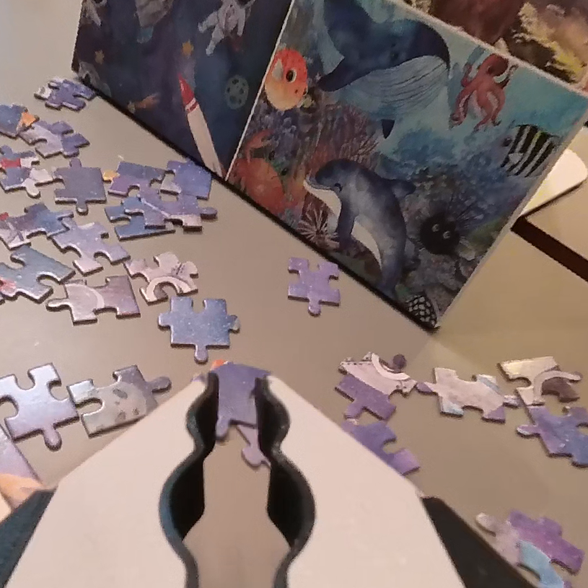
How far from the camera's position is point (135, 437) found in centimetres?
10.2

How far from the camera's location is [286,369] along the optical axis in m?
0.267

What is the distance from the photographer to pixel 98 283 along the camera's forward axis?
28.5cm

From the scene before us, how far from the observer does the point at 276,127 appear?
343mm

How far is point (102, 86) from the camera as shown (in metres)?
0.410

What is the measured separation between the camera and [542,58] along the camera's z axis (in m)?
0.272

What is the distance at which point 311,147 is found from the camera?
0.333 metres
